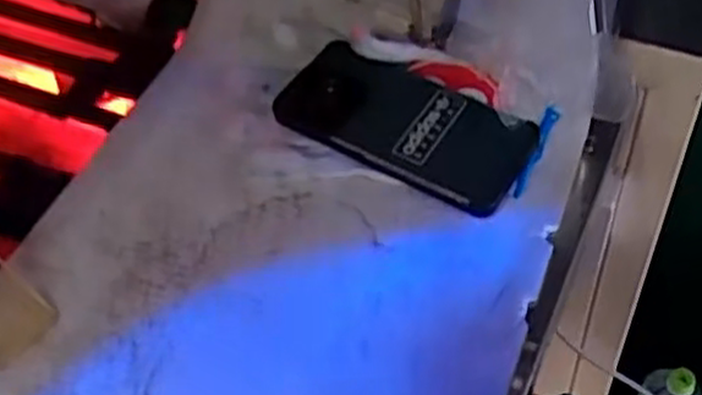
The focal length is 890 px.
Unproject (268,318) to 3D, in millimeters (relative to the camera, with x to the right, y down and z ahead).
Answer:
(-44, 67, 508)

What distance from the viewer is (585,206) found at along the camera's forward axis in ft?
1.87

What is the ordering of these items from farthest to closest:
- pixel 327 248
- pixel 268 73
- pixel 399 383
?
pixel 268 73 → pixel 327 248 → pixel 399 383

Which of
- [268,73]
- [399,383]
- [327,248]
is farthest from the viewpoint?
[268,73]

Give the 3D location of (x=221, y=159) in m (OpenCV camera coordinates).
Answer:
(-0.080, -0.024, 0.585)

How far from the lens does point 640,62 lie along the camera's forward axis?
2.018 ft

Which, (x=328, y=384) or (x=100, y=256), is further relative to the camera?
(x=100, y=256)

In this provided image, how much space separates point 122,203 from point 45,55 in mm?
230

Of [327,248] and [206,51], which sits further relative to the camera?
[206,51]

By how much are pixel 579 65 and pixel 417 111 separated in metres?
0.11

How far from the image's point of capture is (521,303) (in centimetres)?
51.2

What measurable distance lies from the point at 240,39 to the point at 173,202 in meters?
0.15

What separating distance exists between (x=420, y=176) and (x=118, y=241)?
182mm

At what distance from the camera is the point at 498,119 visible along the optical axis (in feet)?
1.88

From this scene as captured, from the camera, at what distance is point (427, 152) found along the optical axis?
1.847 feet

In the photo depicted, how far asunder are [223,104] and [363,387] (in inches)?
9.06

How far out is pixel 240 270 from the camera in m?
0.53

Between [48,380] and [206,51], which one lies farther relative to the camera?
[206,51]

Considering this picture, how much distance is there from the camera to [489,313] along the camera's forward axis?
0.51m

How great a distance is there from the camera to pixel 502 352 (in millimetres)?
490

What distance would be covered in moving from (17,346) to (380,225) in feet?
0.68

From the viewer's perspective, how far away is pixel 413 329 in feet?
1.65

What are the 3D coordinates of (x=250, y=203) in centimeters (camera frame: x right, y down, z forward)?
(-6.0, 0.4, 56.2)
